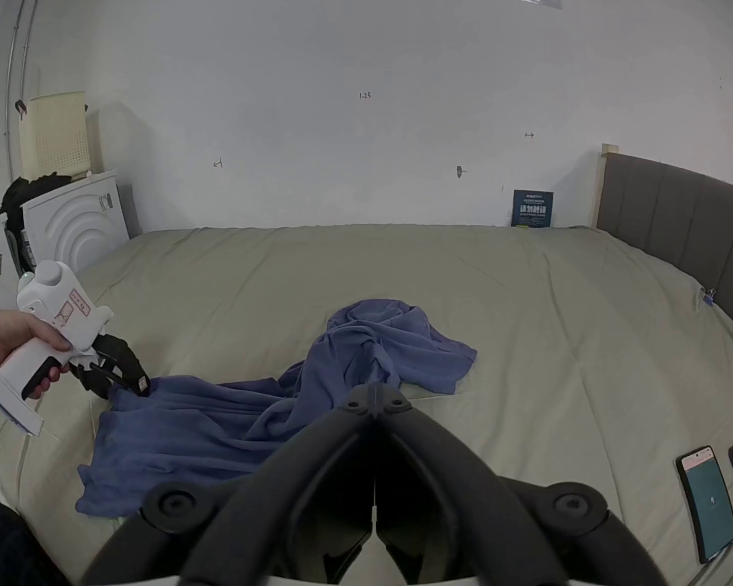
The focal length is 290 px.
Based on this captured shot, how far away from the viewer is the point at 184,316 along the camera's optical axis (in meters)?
0.51

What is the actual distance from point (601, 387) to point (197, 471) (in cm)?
50.1

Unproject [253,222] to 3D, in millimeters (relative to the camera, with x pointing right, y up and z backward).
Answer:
(-486, 294, -1150)

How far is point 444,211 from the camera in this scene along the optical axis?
1030mm

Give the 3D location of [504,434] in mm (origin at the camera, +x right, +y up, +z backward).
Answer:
(156, -167, -283)

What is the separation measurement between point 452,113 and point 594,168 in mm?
635

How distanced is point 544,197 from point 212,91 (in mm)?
1421

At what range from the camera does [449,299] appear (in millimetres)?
528

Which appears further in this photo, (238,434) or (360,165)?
(360,165)

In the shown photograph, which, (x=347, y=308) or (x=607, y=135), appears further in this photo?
(x=607, y=135)

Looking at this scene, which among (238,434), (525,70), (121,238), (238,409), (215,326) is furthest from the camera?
(121,238)

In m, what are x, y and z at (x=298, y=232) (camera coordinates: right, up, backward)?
(-0.235, 0.203, -0.950)

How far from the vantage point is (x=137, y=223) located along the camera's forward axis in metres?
1.24

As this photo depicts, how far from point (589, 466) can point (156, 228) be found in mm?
1771

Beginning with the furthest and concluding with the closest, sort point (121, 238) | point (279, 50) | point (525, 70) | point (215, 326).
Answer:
point (121, 238) → point (279, 50) → point (525, 70) → point (215, 326)

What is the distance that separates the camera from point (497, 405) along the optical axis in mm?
318

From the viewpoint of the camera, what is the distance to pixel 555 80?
705 millimetres

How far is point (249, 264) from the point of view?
0.73 m

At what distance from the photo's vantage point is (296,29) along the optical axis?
2.405ft

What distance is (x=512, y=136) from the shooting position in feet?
2.80

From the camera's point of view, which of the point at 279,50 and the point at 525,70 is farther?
the point at 279,50

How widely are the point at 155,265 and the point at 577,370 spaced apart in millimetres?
1072

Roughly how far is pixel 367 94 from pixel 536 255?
777 mm
